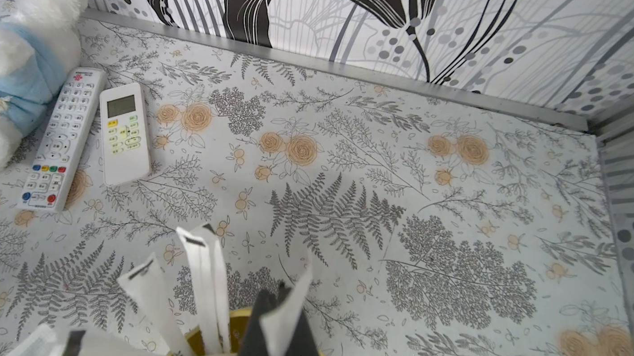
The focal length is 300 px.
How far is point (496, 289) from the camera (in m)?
0.316
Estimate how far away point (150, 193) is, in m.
0.363
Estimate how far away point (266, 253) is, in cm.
33.4
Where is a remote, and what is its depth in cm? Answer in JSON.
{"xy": [46, 184], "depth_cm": 35.0}
